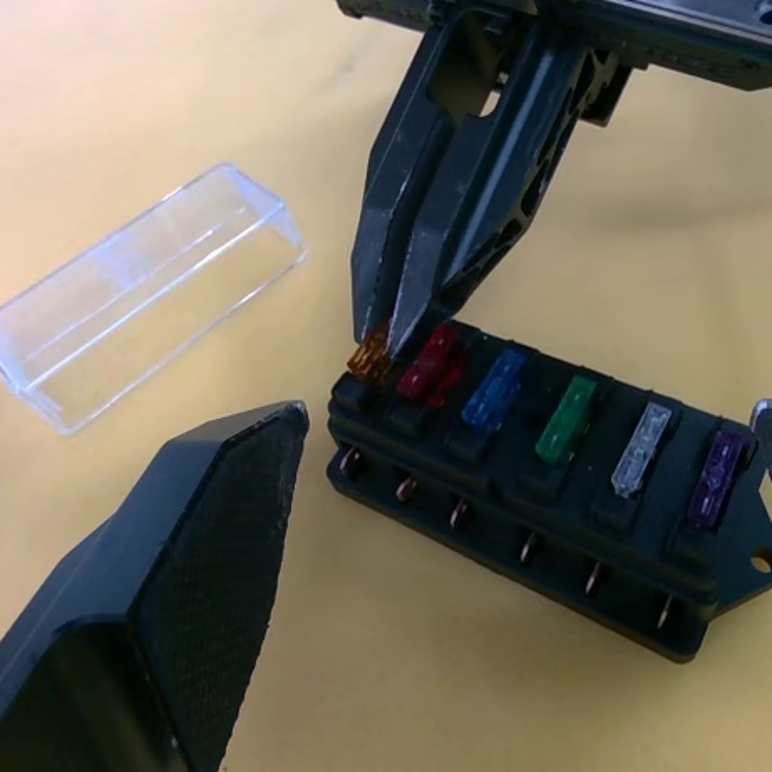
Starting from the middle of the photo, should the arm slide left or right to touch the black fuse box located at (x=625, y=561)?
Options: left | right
right
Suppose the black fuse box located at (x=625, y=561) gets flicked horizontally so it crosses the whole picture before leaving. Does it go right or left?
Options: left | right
left
